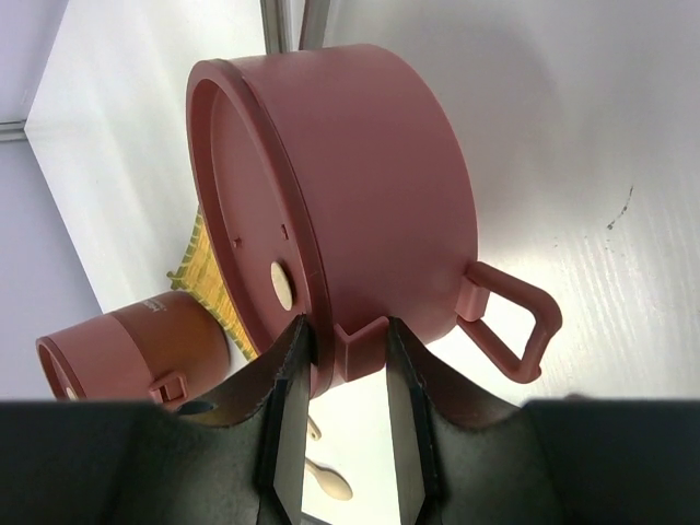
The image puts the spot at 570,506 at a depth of 3.0 cm.
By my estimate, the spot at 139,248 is 62.6 cm from the camera.
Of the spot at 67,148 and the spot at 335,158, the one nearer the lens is the spot at 335,158.
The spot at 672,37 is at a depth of 17.5 cm.
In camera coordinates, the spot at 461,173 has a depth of 14.8 cm.
